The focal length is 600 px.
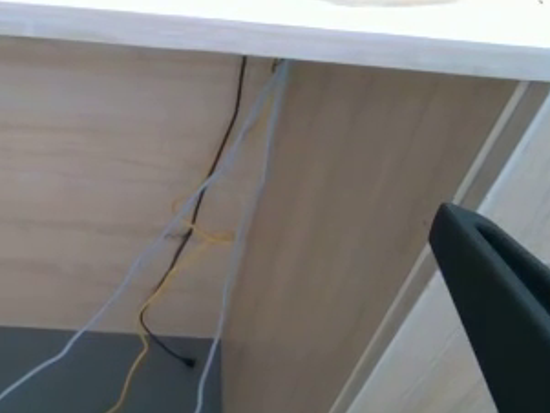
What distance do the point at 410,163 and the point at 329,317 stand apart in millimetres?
204

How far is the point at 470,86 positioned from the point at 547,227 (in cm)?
9.7

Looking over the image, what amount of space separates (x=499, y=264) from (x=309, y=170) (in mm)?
610

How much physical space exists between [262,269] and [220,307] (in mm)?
293

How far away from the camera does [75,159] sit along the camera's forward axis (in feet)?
3.019

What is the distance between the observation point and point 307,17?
0.953 feet

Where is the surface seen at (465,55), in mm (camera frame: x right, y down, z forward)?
(83, -67, 301)

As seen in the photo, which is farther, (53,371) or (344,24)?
(53,371)

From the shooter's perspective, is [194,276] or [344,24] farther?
[194,276]

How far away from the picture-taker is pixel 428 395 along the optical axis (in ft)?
1.740

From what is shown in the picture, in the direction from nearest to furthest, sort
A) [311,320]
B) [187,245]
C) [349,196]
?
[349,196] < [311,320] < [187,245]

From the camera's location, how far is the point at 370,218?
547 mm

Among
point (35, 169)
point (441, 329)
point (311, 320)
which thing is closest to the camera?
point (441, 329)

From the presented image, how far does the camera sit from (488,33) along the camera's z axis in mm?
308

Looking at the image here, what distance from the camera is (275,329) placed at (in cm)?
82.0

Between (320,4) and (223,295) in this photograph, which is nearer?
(320,4)

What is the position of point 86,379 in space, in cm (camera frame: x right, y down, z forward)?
(-36.2, 33.4, 112.2)

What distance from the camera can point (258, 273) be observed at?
94.3 cm

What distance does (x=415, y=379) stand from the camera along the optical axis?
1.674ft

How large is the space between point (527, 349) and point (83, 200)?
3.068 ft

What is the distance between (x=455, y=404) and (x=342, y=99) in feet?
1.003

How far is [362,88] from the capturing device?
1.952 ft

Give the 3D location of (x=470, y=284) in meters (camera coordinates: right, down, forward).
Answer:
(0.038, 0.016, 0.130)
